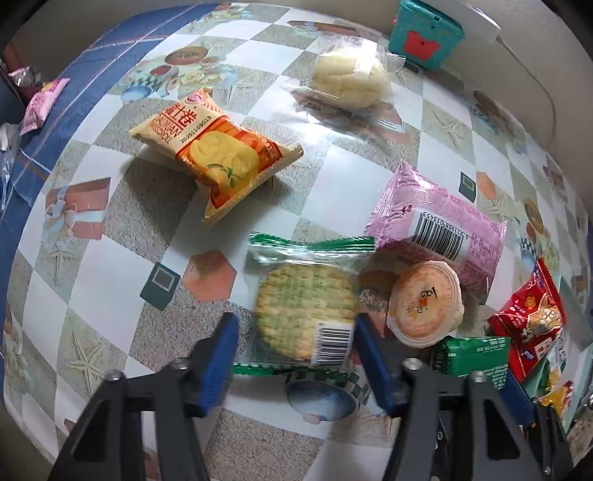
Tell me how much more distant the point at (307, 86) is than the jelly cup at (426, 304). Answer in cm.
6.7 cm
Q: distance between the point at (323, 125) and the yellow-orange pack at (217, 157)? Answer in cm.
9.1 cm
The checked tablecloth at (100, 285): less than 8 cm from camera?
no
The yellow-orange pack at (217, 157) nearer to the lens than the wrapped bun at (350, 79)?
yes
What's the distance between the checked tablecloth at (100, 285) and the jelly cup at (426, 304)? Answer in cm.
19.9 cm
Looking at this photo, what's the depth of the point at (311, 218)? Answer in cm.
14.4 cm
